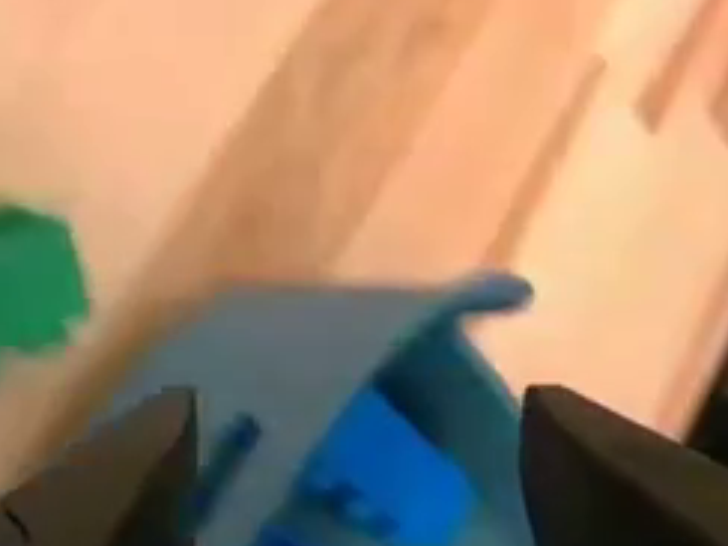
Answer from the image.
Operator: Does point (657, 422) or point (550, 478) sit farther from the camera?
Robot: Point (657, 422)
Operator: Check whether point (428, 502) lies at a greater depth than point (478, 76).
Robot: No
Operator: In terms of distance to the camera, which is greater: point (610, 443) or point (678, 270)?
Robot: Point (678, 270)
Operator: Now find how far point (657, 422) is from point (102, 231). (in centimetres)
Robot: 24.0 cm
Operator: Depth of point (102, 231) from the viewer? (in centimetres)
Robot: 20.1 cm
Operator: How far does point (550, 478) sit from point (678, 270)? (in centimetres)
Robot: 27.6 cm
